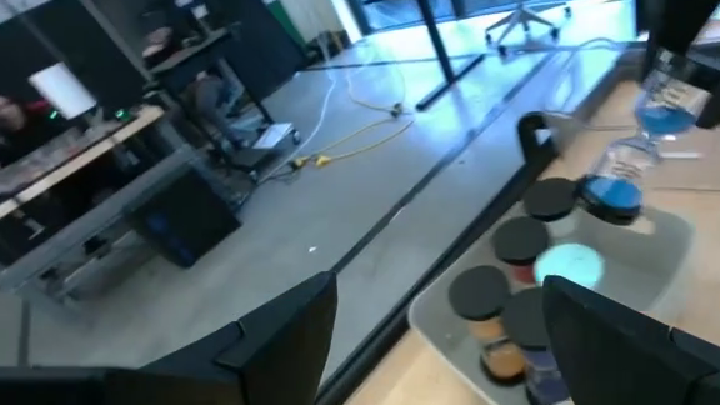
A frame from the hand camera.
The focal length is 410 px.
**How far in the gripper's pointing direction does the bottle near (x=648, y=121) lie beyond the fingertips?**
approx. 138 mm

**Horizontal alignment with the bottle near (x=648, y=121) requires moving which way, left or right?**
right

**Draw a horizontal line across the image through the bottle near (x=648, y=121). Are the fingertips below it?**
yes

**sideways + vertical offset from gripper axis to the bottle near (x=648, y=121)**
right: 131 mm / up: 30 mm

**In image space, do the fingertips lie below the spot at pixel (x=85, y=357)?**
no

